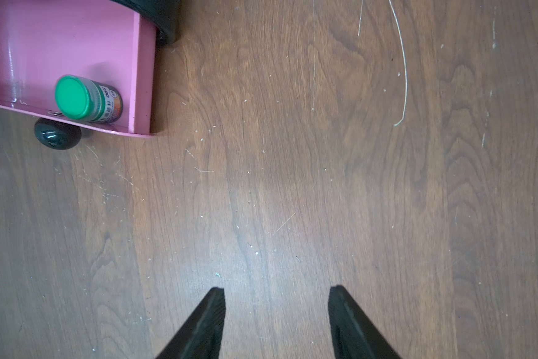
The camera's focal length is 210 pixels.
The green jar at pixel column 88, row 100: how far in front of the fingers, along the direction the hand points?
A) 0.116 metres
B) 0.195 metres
A)

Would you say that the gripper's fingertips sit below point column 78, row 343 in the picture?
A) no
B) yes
A)

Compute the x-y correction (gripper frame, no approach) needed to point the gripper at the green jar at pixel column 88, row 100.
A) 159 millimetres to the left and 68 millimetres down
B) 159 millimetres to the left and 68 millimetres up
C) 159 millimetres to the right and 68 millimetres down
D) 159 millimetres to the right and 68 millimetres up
B)

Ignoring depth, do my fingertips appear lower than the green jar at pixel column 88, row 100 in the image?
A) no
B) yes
B)

